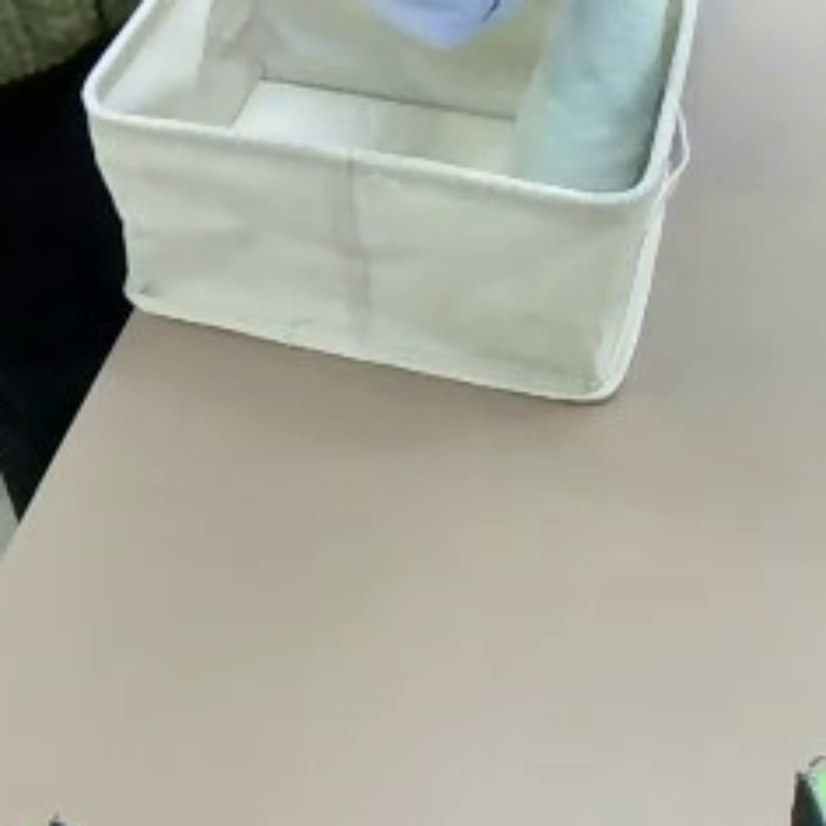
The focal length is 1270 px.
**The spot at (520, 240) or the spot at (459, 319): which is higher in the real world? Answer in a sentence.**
It's the spot at (520, 240).

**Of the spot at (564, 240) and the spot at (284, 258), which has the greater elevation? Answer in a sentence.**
The spot at (564, 240) is higher.

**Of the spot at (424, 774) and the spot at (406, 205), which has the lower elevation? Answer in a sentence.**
It's the spot at (424, 774).

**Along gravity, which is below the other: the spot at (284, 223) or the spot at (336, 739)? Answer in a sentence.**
The spot at (336, 739) is lower.

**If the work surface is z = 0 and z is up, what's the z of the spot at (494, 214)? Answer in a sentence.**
It's 0.12 m up.

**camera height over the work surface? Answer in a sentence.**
The camera is at 0.52 m.

